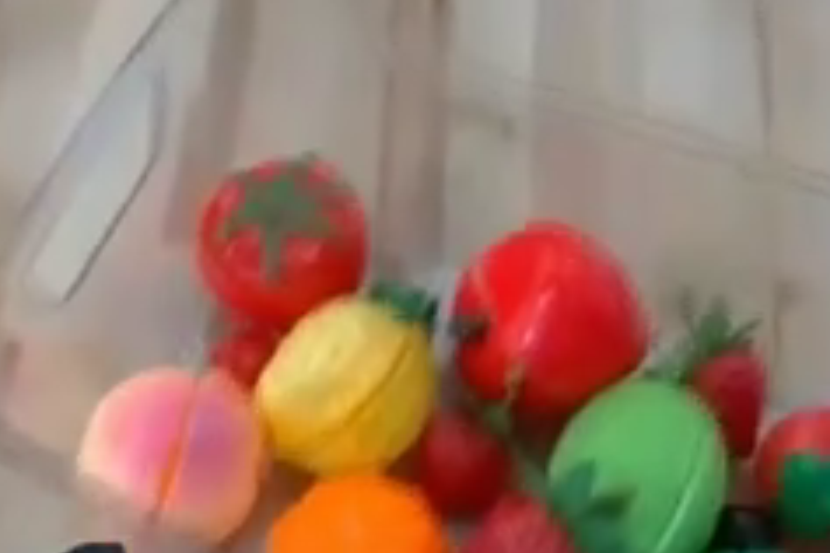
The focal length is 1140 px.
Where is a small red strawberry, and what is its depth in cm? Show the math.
Pixel: (719, 369)
Endpoints: (674, 379), (765, 379)
Size in pixels = 765 - 674 = 91 px
True size: about 2.7 cm
Distance from the camera = focal length * true size / size in pixels = 1140 * 2.7 / 91 = 33.8 cm
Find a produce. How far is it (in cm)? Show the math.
Pixel: (281, 211)
Endpoints: (203, 278), (360, 200)
Size in pixels = sqrt((360 - 203)^2 + (278 - 200)^2) = 175 px
True size: about 5.4 cm
Distance from the camera = focal length * true size / size in pixels = 1140 * 5.4 / 175 = 35.2 cm
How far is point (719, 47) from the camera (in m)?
0.467
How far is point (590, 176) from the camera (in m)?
0.427
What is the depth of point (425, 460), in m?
0.331
